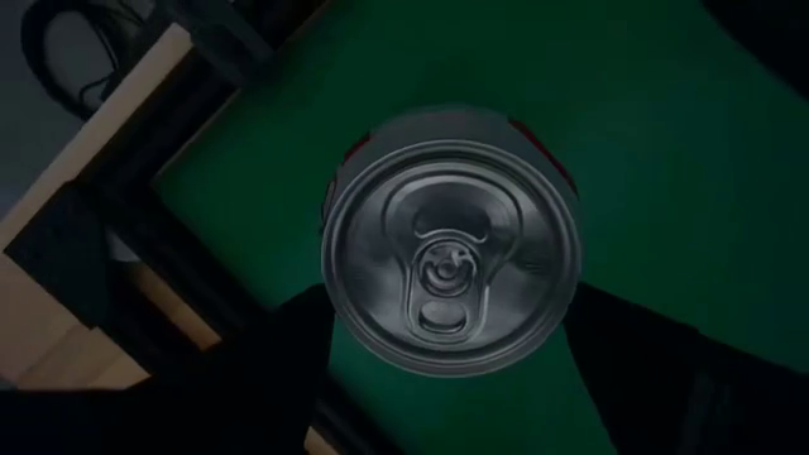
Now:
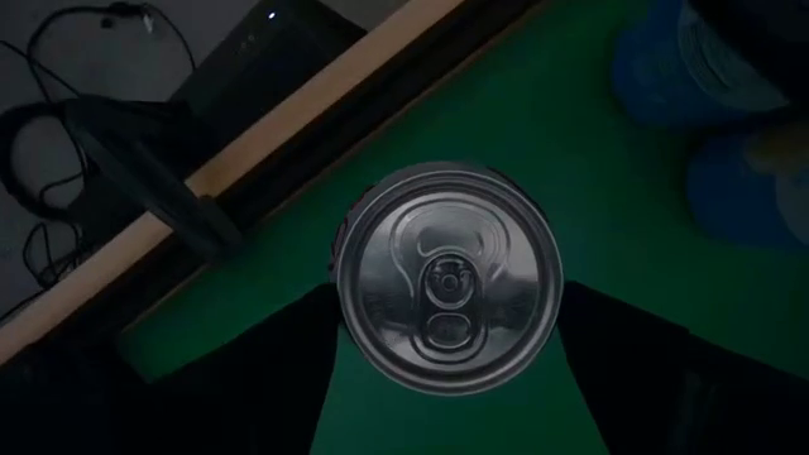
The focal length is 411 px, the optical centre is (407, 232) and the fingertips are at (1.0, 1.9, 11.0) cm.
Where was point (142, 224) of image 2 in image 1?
[168, 40]
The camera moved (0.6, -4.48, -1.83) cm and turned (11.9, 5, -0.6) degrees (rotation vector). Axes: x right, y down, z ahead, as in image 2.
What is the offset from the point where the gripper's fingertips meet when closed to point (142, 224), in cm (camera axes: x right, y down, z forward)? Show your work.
In image 1: (168, 40)
Lens distortion: small
Corrected for the turn = (168, 40) rotated by (-11.9, -5, 0.6) degrees = (139, 126)
Parallax in y = 126 − 224 = -98 px
Pixels from centre = 126 − 232 = -106 px
Depth = (focal length × move down − pixels from centre × move ahead) / parallax = (411 × (-4.48) − (-106) × (-1.83)) / (-98) = (-1841.28 − 193.98) / (-98) = -2035.26 / (-98) = 20.8 cm
Right of the camera ≈ -13.6 cm
Down from the camera ≈ -0.4 cm
Offset = (right, down, depth) − fingertips = (-13.6, -0.4, 20.8) − (1.0, 1.9, 11.0) = (-14.6, -2.3, 9.8) cm
Would the fingertips close on that exact spot? no
